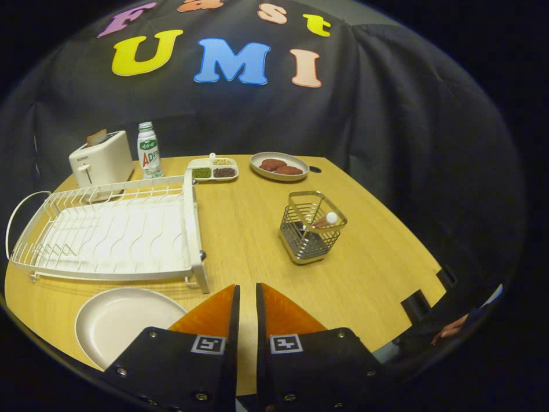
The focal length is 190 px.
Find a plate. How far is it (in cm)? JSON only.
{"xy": [293, 162], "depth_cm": 63.6}
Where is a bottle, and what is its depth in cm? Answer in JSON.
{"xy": [149, 159], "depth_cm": 41.3}
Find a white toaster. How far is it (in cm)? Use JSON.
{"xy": [100, 162], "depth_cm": 32.3}
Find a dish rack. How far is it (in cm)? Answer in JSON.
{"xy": [113, 232], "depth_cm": 30.5}
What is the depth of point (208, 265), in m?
0.28
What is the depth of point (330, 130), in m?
0.89
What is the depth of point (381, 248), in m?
0.30
